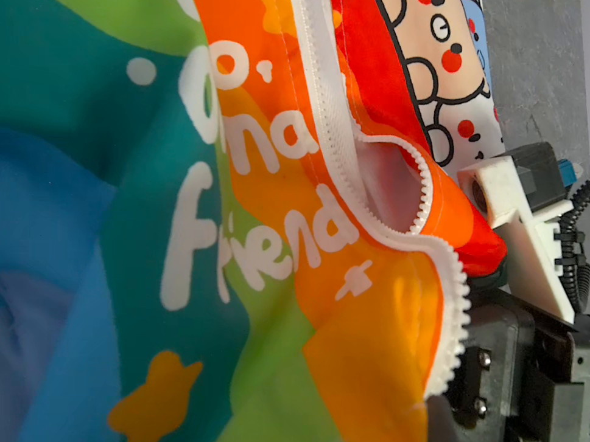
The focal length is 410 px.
Find the depth of the surface at 256,148.
The camera is 6.4 in from the surface at 256,148.
Now determine: the zipper located at 316,85 or the surface at 186,186, which is farther from the camera?
The zipper located at 316,85 sits farther back.
If I'm looking through this camera, how far away is the surface at 579,370?
About 5.8 in.
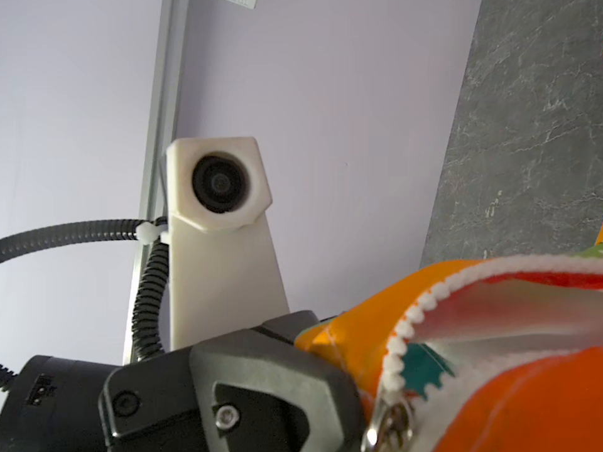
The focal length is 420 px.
Find the depth of the surface at 422,100.
The camera is 24.2 in from the surface at 422,100.
Now determine: the surface at 19,197 or the surface at 558,164, which is farther from the camera?
The surface at 19,197 sits farther back.
If I'm looking through this camera, how far away is the surface at 301,196?
About 25.0 in.
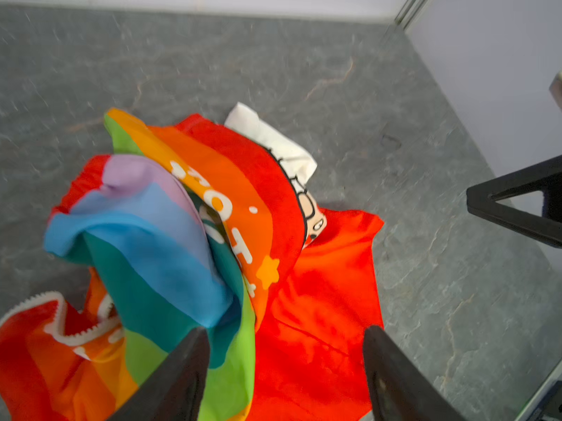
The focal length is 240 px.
Find the depth of the white zipper located at 60,313.
The camera is 7.3 in from the white zipper located at 60,313.
Now determine: the surface at 96,306 or the surface at 491,121, which is farther from the camera?
The surface at 491,121 sits farther back.
If I'm looking through this camera, how far away is the surface at 226,138?
About 10.2 in.
